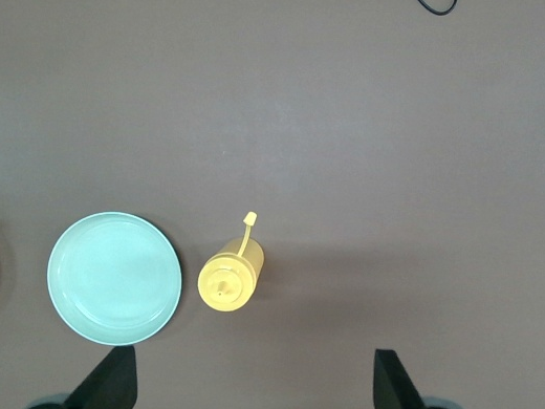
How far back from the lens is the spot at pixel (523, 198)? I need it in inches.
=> 23 inches
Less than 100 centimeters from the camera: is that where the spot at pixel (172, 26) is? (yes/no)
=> Yes
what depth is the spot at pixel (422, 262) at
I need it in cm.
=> 60 centimeters
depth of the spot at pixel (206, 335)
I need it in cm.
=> 62 centimeters
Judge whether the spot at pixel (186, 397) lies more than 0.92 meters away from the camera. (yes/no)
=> No
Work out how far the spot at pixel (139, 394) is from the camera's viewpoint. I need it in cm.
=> 63 centimeters
